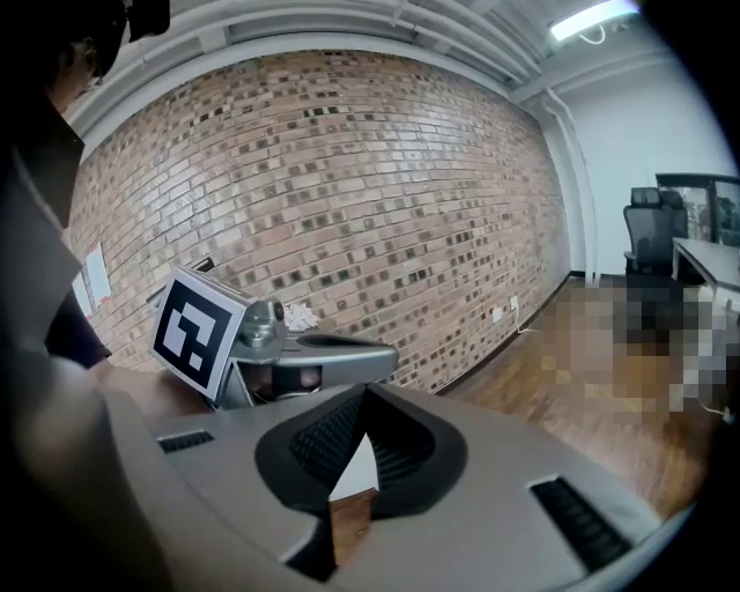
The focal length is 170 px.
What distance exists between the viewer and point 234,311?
0.268ft

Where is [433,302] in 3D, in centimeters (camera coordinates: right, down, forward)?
(34.0, 4.1, 88.7)

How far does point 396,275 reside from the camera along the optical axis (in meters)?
0.80

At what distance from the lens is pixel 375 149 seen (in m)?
0.67

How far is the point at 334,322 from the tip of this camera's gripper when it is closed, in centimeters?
65.7

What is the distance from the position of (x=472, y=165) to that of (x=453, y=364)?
128.3 centimetres

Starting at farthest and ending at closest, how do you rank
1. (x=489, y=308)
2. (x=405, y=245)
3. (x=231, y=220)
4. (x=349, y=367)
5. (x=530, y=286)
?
(x=530, y=286) > (x=489, y=308) > (x=405, y=245) > (x=231, y=220) > (x=349, y=367)

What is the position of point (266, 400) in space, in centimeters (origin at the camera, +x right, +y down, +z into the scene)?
(-7.7, 8.0, 10.8)

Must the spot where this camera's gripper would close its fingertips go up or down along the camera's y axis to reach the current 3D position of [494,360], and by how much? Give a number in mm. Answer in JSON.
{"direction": "down", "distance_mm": 456}

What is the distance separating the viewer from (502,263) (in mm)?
1038

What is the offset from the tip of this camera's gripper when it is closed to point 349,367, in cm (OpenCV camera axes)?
(-0.7, 0.0, 1.5)

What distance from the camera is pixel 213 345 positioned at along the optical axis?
7.7 cm

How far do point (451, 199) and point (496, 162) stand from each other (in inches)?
26.20

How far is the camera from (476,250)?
0.94m

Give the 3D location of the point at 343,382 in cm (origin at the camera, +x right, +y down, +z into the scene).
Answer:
(-1.8, 6.5, 12.0)

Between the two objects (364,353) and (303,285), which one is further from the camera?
(303,285)

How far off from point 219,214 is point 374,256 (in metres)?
0.67

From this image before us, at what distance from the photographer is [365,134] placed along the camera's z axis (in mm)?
647

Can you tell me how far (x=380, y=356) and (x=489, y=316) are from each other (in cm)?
124.7

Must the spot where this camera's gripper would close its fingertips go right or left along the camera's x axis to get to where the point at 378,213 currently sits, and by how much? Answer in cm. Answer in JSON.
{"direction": "right", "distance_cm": 5.1}

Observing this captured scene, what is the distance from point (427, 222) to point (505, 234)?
2.379ft

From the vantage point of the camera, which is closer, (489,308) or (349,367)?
(349,367)

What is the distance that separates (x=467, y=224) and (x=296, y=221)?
0.91 m

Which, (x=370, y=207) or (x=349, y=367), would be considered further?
(x=370, y=207)

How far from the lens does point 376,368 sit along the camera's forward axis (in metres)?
0.14

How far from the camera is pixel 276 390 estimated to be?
0.11 m

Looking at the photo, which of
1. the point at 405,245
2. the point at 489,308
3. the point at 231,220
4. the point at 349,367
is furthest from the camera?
the point at 489,308
